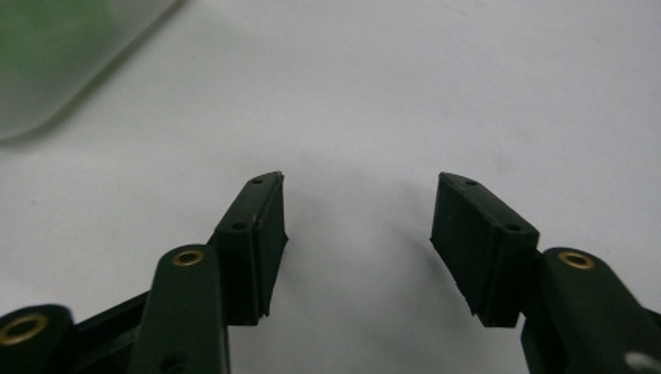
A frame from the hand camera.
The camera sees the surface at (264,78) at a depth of 0.150 m.
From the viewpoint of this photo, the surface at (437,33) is 0.173 m away.
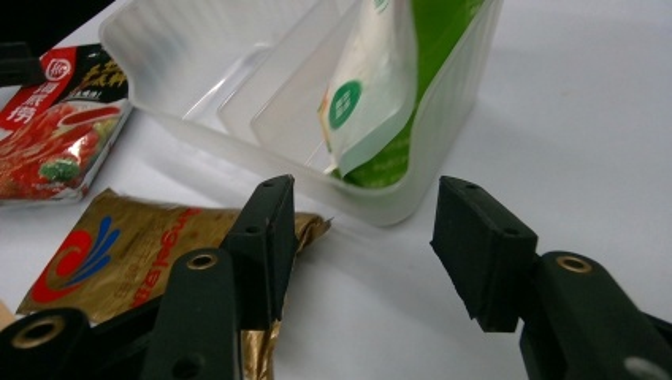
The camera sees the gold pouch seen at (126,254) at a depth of 0.195 m.
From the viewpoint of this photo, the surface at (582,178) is 0.189 m away.
